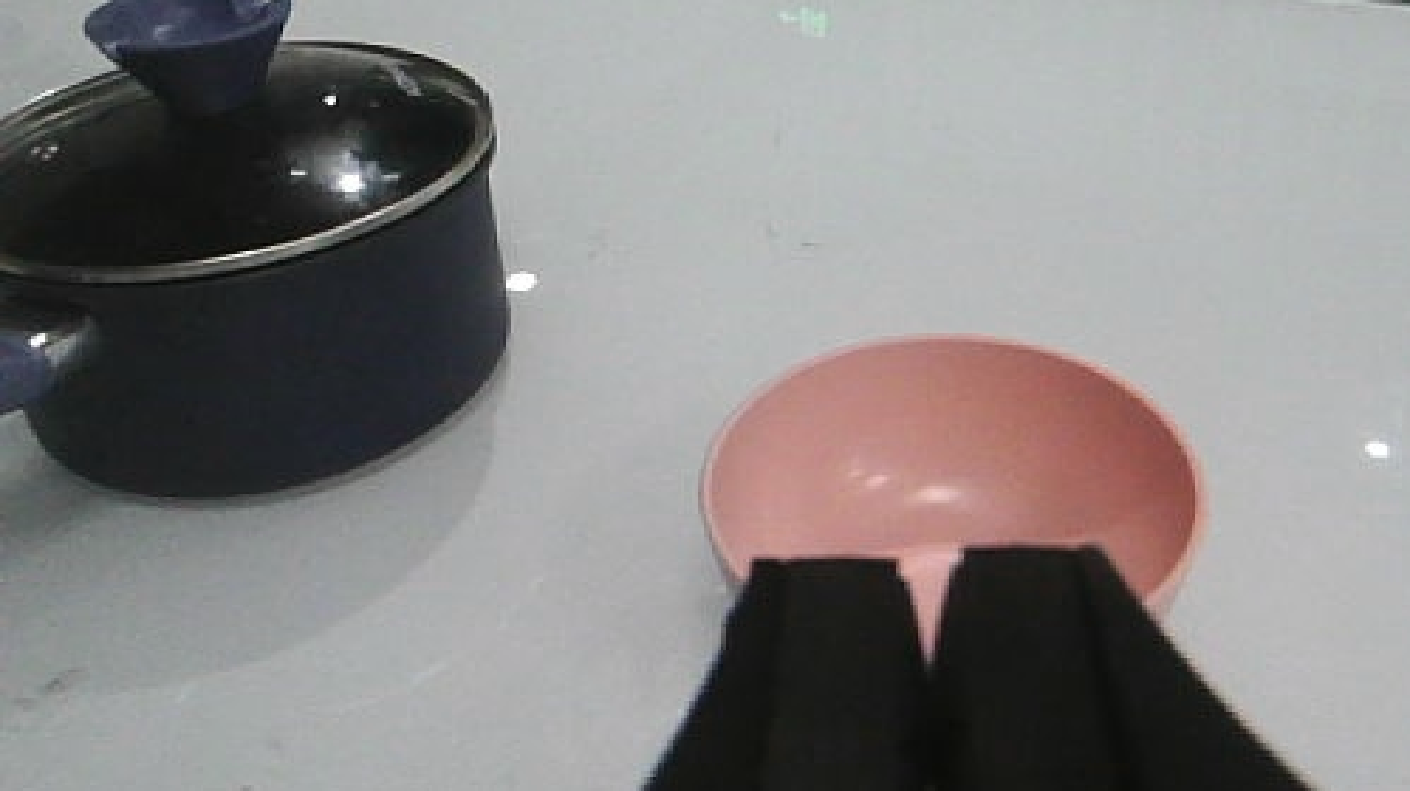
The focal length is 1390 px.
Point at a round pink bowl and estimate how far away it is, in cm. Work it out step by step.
Pixel: (899, 450)
Opposite edges: (707, 520), (1191, 454)
Size in the image = sqrt((1191 - 707)^2 + (520 - 454)^2) = 488 px
Actual size ≈ 13.6 cm
Depth = focal length * actual size / size in the image = 1390 * 13.6 / 488 = 38.7 cm
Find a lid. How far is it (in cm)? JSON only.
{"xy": [128, 185], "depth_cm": 43.1}
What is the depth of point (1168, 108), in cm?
71.5
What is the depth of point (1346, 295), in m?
0.560
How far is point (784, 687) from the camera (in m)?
0.097
